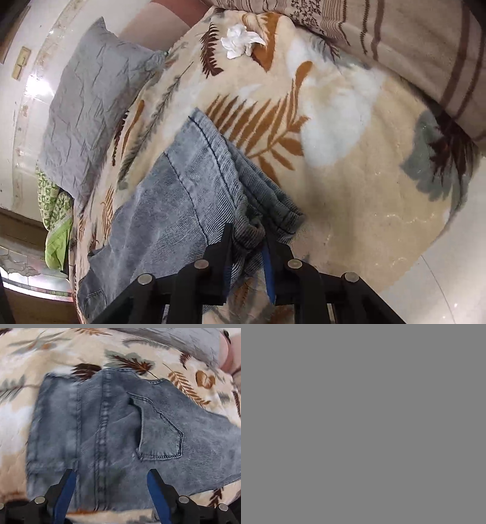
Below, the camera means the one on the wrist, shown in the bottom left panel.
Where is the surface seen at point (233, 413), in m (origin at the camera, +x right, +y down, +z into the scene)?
(0.484, -0.060, 0.474)

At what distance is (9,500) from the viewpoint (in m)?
0.160

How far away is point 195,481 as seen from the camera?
0.708ft

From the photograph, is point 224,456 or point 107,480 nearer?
point 107,480

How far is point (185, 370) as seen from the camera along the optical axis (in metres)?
0.468

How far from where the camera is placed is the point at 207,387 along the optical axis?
467mm

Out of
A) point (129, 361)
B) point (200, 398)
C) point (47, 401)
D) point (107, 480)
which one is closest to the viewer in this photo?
point (107, 480)

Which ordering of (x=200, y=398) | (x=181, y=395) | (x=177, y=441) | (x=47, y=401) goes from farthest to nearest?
(x=200, y=398) → (x=181, y=395) → (x=177, y=441) → (x=47, y=401)

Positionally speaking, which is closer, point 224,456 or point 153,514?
point 153,514

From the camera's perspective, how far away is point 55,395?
18.8 cm

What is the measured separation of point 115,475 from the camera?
151 mm

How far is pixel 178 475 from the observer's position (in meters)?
0.203

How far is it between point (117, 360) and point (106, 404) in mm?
199

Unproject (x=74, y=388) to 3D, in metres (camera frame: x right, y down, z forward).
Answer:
(-0.065, -0.055, 0.196)

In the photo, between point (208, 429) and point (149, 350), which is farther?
point (149, 350)

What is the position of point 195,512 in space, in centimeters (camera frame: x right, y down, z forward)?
(4.2, 4.6, 6.1)

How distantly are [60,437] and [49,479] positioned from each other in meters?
0.057

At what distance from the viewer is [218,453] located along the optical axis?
26.9cm

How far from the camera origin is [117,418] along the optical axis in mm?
190

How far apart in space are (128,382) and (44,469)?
17.9 centimetres

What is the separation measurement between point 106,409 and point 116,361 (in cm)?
20.5

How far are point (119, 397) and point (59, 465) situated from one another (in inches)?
4.89

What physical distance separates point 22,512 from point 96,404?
157mm
